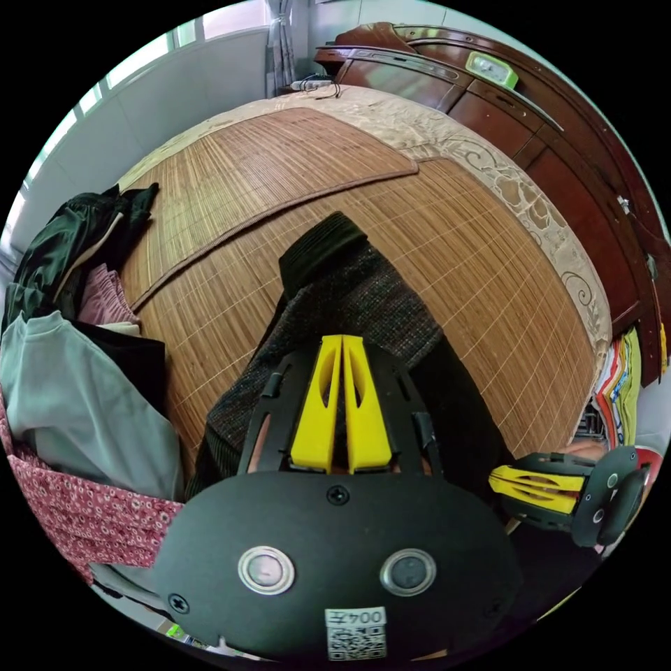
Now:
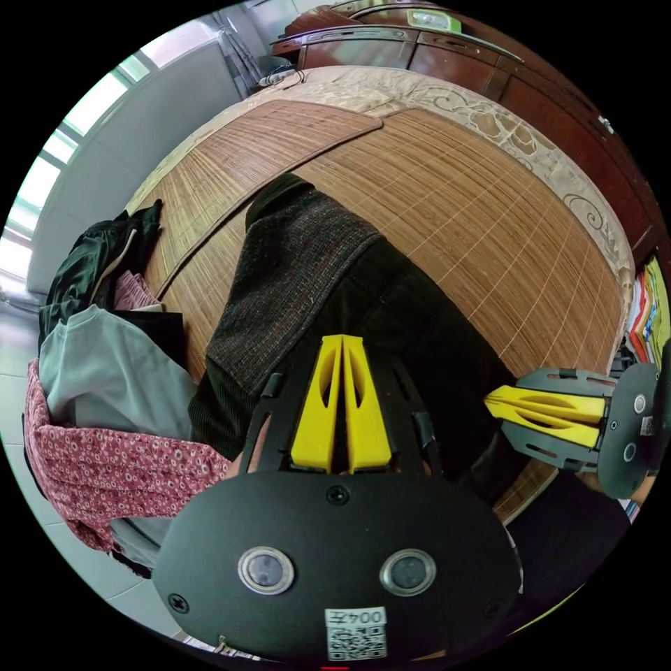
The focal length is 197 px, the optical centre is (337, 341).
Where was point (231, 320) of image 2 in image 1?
[253, 389]
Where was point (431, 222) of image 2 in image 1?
[458, 296]
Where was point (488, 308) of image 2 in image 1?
[493, 388]
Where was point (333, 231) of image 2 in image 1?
[399, 314]
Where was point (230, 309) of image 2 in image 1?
[253, 375]
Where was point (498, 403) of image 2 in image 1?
[498, 480]
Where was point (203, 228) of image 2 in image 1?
[203, 237]
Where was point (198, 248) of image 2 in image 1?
[194, 261]
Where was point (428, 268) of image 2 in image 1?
[452, 347]
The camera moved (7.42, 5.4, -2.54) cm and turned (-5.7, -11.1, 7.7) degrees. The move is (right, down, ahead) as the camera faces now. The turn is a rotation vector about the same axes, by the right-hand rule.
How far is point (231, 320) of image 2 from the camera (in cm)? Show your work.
Match in image 1: (253, 389)
Lens distortion: too large to triangulate
Estimated depth ≈ 18.6 cm
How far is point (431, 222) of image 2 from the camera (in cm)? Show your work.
Match in image 1: (458, 296)
Lens distortion: too large to triangulate
Estimated depth ≈ 22.6 cm
